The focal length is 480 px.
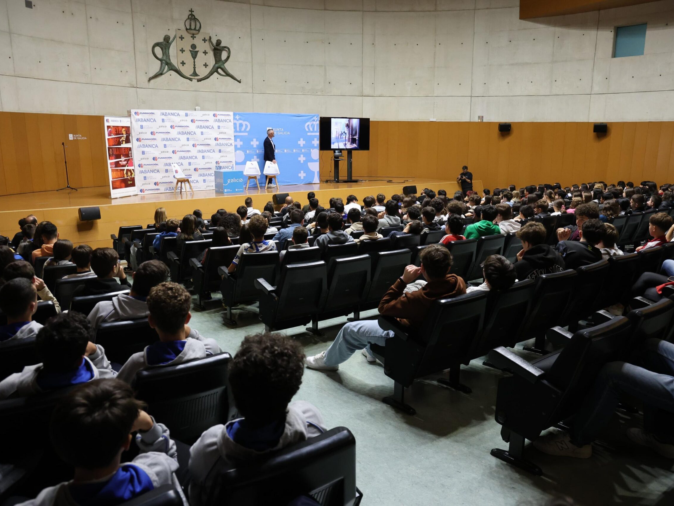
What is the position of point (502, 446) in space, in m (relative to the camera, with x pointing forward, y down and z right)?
(2.71, 1.11, 0.94)

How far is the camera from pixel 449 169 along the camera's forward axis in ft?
51.5

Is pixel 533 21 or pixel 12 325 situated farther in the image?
pixel 533 21

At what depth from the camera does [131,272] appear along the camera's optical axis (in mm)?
7063

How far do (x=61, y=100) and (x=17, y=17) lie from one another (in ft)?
6.07

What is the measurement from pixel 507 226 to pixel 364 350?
114 inches

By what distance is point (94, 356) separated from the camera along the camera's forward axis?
221 cm

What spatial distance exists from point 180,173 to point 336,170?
459 centimetres

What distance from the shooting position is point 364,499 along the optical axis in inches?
90.4

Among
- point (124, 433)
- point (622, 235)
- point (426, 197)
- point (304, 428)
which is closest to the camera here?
point (124, 433)

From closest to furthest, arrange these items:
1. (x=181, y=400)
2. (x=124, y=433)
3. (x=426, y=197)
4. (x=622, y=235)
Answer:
(x=124, y=433) → (x=181, y=400) → (x=622, y=235) → (x=426, y=197)

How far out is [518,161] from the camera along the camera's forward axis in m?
14.9

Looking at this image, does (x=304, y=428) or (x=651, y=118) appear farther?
(x=651, y=118)

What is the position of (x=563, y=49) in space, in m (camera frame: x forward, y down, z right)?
(13.92, -5.99, 6.66)

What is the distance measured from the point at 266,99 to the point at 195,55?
2261 mm

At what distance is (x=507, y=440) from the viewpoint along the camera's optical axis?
261cm

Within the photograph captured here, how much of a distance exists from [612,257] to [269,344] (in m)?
3.45

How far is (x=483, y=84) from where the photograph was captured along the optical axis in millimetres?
14916

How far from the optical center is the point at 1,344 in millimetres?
2267

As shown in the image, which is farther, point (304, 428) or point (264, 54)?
point (264, 54)

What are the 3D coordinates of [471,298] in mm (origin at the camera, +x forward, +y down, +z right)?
(2880, 276, 817)

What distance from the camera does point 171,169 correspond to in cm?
1103

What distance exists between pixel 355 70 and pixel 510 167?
5817mm
